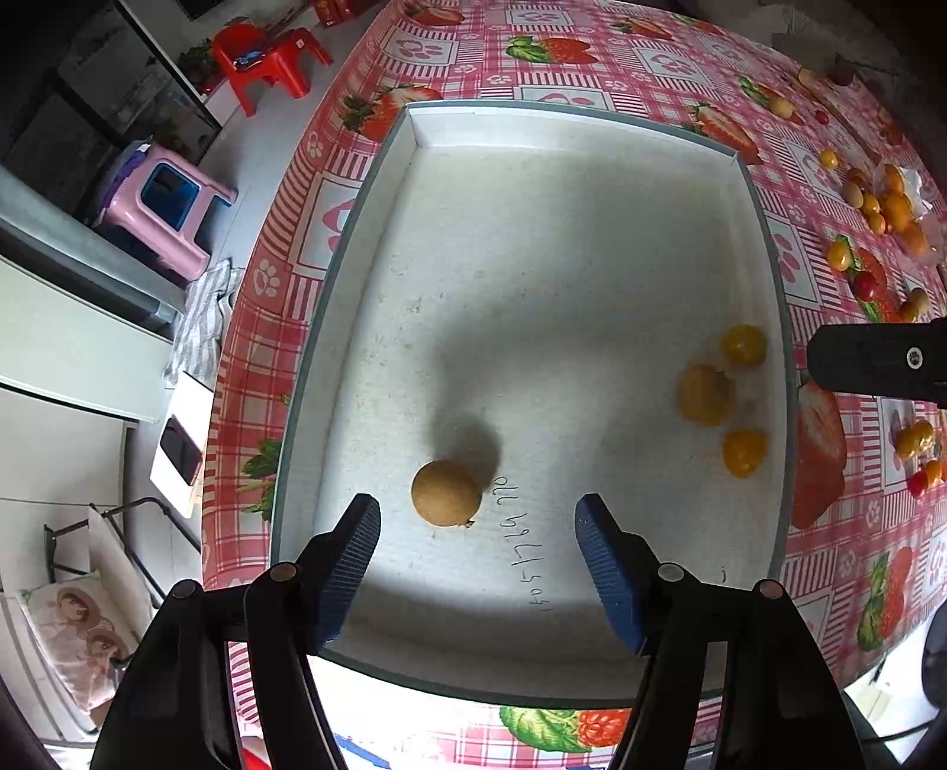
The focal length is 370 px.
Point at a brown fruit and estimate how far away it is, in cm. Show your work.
Position in the image: (447, 493)
Endpoints: (412, 484), (481, 502)
Apparent span = √((481 − 412)² + (502 − 484)²) = 71 px
Actual span ≈ 2.7 cm
Distance from the camera = focal length × actual span ÷ apparent span = 370 × 2.7 ÷ 71 = 14.1 cm
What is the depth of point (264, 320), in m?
0.151
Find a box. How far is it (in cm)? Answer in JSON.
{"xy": [366, 195], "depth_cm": 15.5}
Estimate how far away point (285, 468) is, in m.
0.130
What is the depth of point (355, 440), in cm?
16.0
